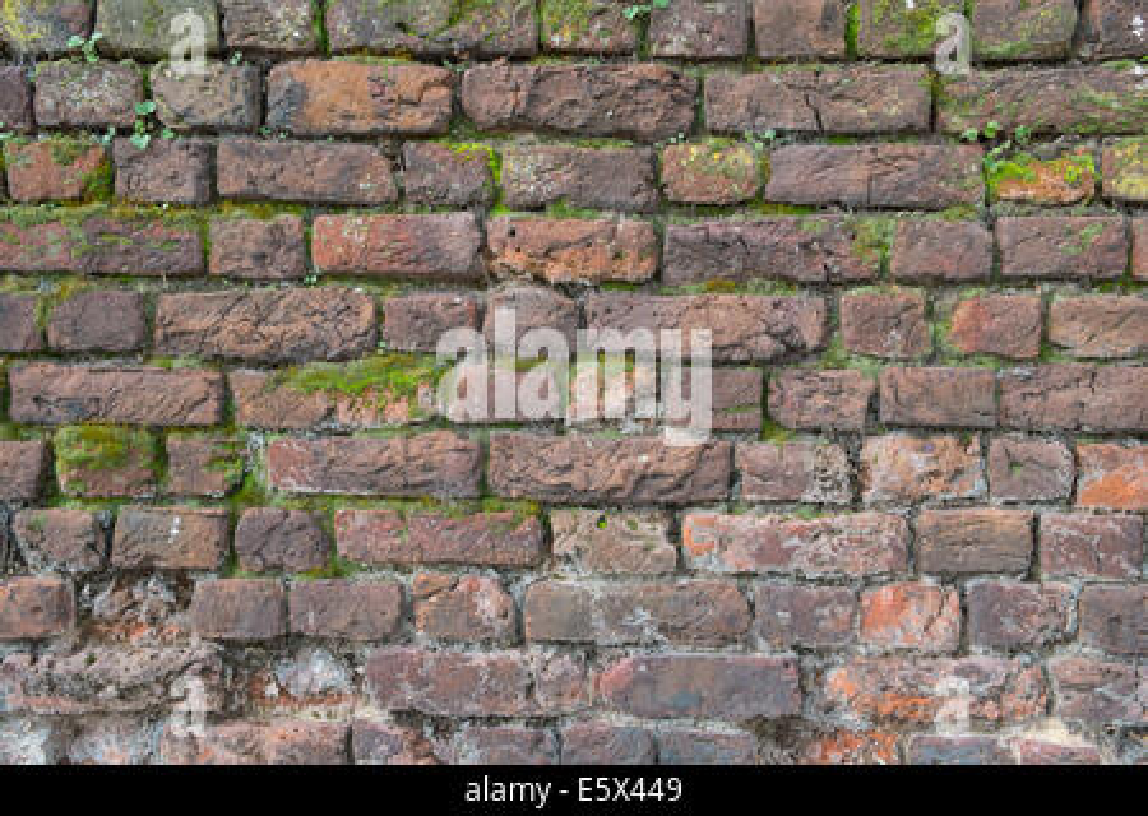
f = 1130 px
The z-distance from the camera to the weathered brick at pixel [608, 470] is 106.2 cm.
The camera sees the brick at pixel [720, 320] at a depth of 105.1 cm.
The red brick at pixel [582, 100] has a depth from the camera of 104.8 cm.
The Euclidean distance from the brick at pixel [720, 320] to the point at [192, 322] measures 50.1 cm.
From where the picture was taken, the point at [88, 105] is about 106.4 cm away.
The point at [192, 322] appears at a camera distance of 107.2 cm.
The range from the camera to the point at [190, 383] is 107.2 cm.
